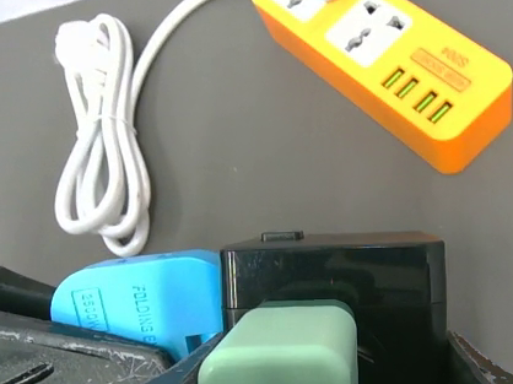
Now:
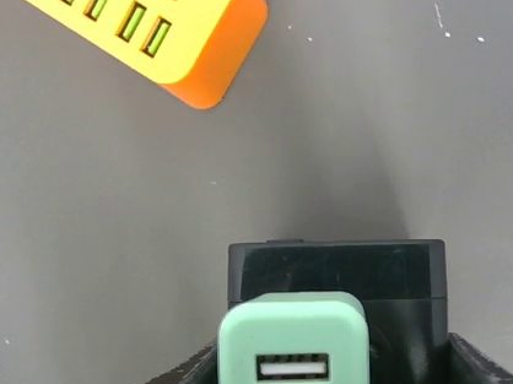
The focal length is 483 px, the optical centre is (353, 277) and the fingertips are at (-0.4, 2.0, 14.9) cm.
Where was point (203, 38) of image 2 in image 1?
[472, 117]
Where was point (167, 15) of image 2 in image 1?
[451, 100]
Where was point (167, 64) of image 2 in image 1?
[443, 129]
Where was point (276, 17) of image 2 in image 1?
out of view
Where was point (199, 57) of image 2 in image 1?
[466, 128]
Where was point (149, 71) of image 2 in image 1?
[429, 131]
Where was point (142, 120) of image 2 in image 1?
[401, 176]
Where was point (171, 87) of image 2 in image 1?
[439, 145]
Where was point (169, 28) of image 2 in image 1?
[450, 108]
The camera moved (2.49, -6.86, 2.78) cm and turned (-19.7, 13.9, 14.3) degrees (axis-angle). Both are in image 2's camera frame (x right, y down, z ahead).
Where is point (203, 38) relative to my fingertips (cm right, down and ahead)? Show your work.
In image 1: (472, 117)
Lens distortion: small
Without the rotation = (472, 117) rotated by (19.7, -13.9, -14.3) degrees = (290, -109)
Parallax in y = -109 - 38 = -147 px
Pixels from centre = -109 - 277 = -386 px
Depth = (focal length × move down - pixels from centre × move ahead) / parallax = (483 × (-6.86) - (-386) × 2.78) / (-147) = (-3313.38 - (-1073.08)) / (-147) = -2240.3 / (-147) = 15.2 cm
Right of the camera = (x - centre x) × depth / focal length = (203 - 353) × 15.2 / 483 = -4.7 cm
Down from the camera = (y - centre y) × depth / focal length = (38 - 277) × 15.2 / 483 = -7.5 cm
Offset = (right, down, depth) - fingertips = (-4.7, -7.5, 15.2) - (-0.4, 2.0, 14.9) = (-4.3, -9.5, 0.3) cm
Between the fingers? no
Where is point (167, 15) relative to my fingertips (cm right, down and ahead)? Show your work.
In image 1: (451, 100)
Lens distortion: small
Without the rotation = (451, 100) rotated by (19.7, -13.9, -14.3) degrees = (260, -130)
Parallax in y = -130 - 15 = -145 px
Pixels from centre = -130 - 277 = -407 px
Depth = (focal length × move down - pixels from centre × move ahead) / parallax = (483 × (-6.86) - (-407) × 2.78) / (-145) = (-3313.38 - (-1131.46)) / (-145) = -2181.92 / (-145) = 15.0 cm
Right of the camera ≈ -5.9 cm
Down from the camera ≈ -8.3 cm
Offset = (right, down, depth) - fingertips = (-5.9, -8.3, 15.0) - (-0.4, 2.0, 14.9) = (-5.5, -10.3, 0.1) cm
Between the fingers? no
